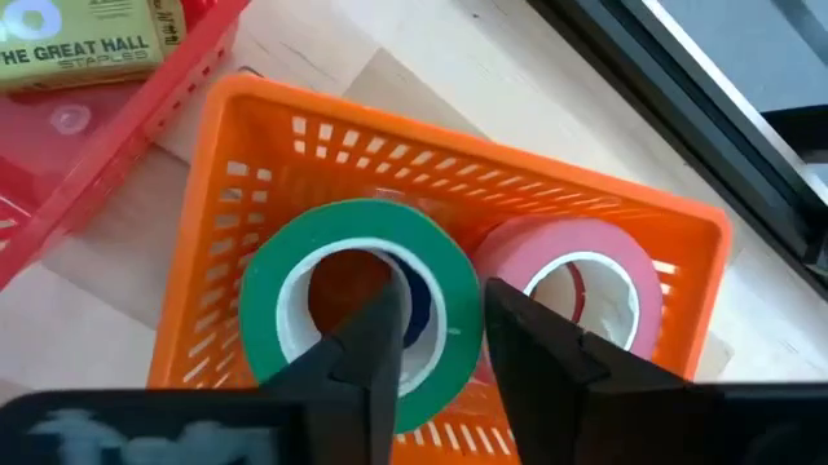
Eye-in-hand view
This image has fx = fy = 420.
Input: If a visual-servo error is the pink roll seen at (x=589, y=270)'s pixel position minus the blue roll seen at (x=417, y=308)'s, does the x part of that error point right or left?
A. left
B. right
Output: B
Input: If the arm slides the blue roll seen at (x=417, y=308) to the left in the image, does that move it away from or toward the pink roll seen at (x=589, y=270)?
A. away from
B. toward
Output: A
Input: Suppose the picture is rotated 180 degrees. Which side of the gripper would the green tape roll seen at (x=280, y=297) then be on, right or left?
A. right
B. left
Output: A
